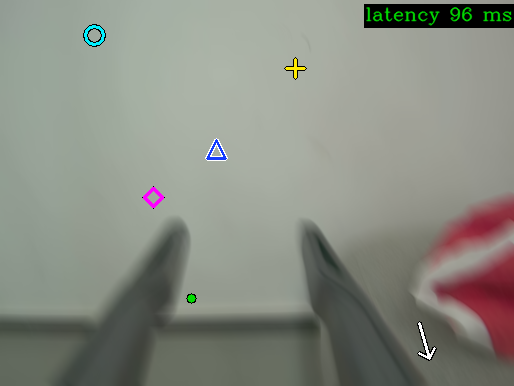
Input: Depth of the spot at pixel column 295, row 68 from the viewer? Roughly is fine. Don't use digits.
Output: Forty-five centimetres
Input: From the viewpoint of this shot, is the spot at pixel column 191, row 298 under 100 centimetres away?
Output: Yes
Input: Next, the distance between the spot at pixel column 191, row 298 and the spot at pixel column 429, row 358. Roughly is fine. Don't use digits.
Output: Fifty-two centimetres
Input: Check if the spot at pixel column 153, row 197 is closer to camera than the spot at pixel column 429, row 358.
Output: No
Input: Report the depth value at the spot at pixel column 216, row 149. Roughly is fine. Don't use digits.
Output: Fifty centimetres
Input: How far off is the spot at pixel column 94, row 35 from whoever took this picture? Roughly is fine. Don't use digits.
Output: Forty-four centimetres
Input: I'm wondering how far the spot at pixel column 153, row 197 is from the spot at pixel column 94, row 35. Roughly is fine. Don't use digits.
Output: Twenty-eight centimetres
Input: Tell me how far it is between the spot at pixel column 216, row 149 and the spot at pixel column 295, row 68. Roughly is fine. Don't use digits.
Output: Eighteen centimetres
